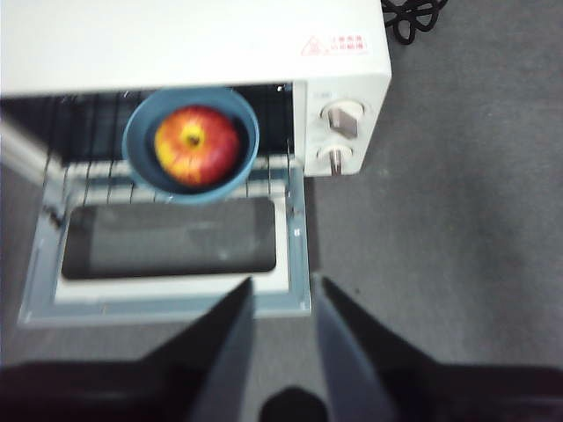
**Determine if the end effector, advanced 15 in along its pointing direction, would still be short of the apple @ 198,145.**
no

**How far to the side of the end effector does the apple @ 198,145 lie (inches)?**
left: 3.1 in

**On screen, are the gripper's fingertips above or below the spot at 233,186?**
below

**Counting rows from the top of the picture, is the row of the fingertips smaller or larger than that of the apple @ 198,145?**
larger

